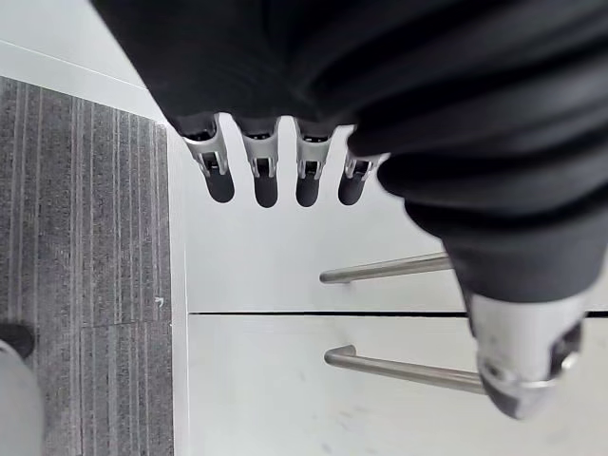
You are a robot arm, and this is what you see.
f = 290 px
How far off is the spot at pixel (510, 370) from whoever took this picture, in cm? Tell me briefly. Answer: Looks like 8cm.
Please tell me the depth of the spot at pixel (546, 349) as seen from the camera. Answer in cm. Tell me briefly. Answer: 8cm, roughly.
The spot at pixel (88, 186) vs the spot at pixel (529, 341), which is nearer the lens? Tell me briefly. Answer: The spot at pixel (529, 341).
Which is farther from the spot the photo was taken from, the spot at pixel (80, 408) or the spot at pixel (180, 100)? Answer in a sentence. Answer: The spot at pixel (80, 408) is farther.
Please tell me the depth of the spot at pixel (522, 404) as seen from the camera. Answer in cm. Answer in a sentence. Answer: It's about 9cm away.
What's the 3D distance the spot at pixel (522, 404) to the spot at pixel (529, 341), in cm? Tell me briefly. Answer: Looks like 3cm.
